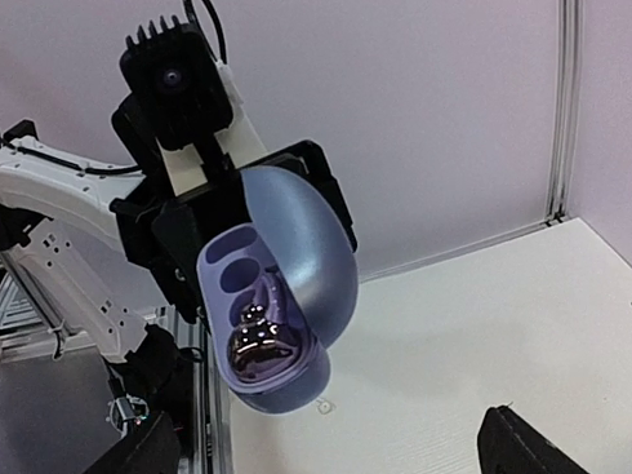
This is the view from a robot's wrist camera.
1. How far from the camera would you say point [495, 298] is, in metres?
0.661 m
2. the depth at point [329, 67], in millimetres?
599 mm
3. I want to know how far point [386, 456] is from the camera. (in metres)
0.497 m
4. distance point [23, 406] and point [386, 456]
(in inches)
24.6 in
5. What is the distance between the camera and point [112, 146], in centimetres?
60.2 cm
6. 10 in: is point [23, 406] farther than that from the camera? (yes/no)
yes
